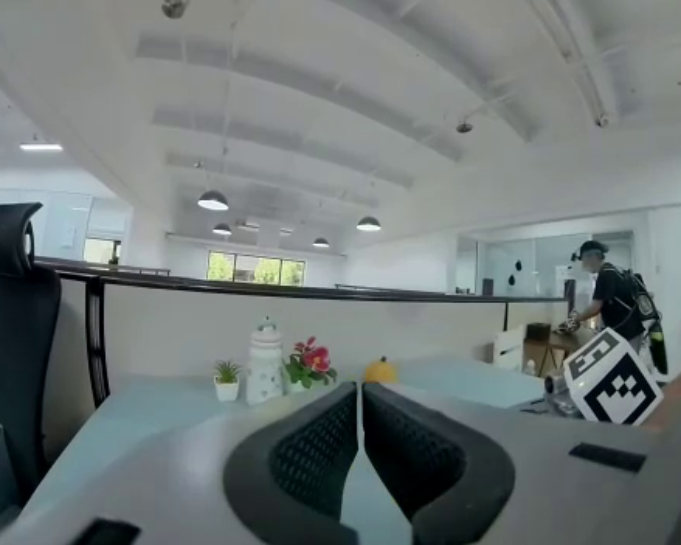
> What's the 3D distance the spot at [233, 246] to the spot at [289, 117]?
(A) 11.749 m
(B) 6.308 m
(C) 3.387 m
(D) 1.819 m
(C) 3.387 m
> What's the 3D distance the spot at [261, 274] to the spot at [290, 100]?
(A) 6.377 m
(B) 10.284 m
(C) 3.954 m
(C) 3.954 m
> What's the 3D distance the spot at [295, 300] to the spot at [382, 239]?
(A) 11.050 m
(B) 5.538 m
(B) 5.538 m
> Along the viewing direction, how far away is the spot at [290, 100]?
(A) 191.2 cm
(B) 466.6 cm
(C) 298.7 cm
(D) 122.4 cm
(C) 298.7 cm
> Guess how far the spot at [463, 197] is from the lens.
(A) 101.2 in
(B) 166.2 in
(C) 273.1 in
(B) 166.2 in
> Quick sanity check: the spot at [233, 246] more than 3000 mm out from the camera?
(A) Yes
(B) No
(A) Yes
